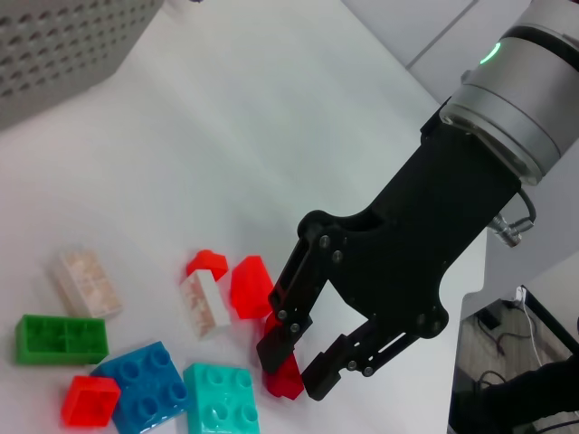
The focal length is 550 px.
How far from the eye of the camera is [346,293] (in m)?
0.238

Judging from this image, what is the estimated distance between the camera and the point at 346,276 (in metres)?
0.234

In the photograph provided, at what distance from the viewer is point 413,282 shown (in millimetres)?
239

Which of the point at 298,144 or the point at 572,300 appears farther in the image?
the point at 572,300

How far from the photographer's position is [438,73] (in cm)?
84.8

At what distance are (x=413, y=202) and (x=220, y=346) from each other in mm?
118

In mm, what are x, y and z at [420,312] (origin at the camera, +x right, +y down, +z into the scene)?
(61, 41, 246)

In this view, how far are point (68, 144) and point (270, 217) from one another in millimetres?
135

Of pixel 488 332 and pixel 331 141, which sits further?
pixel 488 332

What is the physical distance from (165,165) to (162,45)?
131 millimetres

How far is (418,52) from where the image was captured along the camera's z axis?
0.846m

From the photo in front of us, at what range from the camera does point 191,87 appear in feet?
1.321

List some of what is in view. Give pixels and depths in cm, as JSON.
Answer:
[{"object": "small red plastic block", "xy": [282, 378], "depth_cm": 27.0}]

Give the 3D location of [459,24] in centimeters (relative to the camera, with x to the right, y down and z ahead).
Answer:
(25.6, -28.7, 81.1)

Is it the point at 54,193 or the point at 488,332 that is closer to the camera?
the point at 54,193

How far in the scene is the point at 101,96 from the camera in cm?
32.8

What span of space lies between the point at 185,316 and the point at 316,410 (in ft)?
0.281

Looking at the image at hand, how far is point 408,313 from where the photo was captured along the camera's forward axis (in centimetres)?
24.5
